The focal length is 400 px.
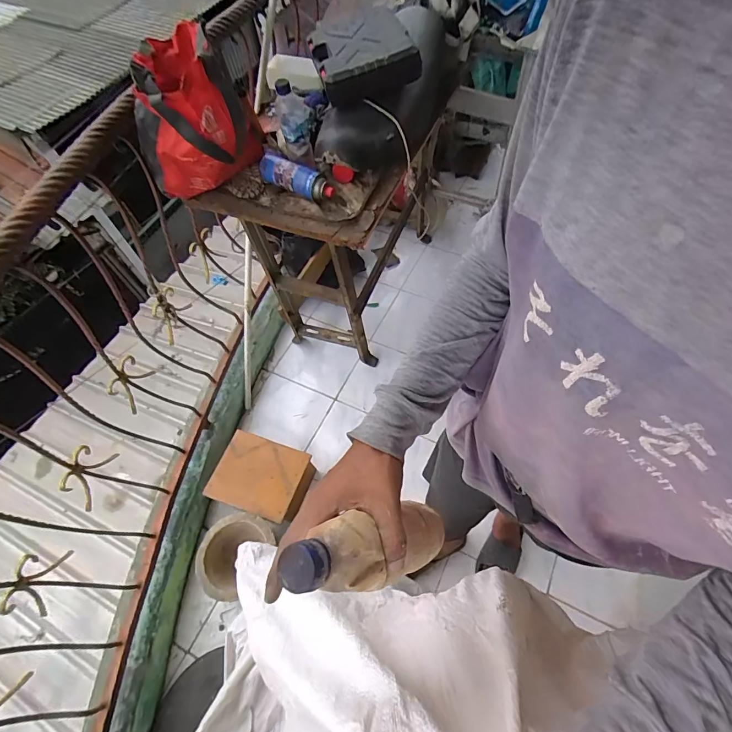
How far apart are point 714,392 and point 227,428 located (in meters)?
1.453

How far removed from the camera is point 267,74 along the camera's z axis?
118.9 cm

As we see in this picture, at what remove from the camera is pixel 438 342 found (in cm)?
38.4

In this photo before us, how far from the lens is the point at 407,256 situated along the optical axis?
190.8 cm

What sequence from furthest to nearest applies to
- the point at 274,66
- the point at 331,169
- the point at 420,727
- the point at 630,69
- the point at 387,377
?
the point at 387,377 → the point at 274,66 → the point at 331,169 → the point at 420,727 → the point at 630,69

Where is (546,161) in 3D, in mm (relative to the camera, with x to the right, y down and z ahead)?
(98, -111, 211)

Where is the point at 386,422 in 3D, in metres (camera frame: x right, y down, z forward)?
(0.019, 0.052, 0.360)

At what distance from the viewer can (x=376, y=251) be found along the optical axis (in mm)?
1935

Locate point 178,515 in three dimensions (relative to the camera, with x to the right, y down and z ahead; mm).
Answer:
(-587, 470, 1272)

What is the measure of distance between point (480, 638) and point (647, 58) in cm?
55.3

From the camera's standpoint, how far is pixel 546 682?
0.477 metres

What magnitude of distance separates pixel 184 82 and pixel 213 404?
952 millimetres

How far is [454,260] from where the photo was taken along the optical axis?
199.6cm

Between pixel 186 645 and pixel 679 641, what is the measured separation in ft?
4.425

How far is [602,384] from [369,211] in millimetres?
852

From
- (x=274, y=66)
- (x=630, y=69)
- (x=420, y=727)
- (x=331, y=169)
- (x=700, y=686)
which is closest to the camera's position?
(x=630, y=69)

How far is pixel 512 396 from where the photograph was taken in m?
0.326

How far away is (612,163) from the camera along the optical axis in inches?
7.10

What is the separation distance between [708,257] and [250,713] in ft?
3.881

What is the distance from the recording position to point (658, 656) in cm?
29.3

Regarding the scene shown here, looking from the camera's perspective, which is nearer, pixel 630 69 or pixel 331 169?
pixel 630 69

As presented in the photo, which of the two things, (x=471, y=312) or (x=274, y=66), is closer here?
(x=471, y=312)

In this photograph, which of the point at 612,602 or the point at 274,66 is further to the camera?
the point at 274,66
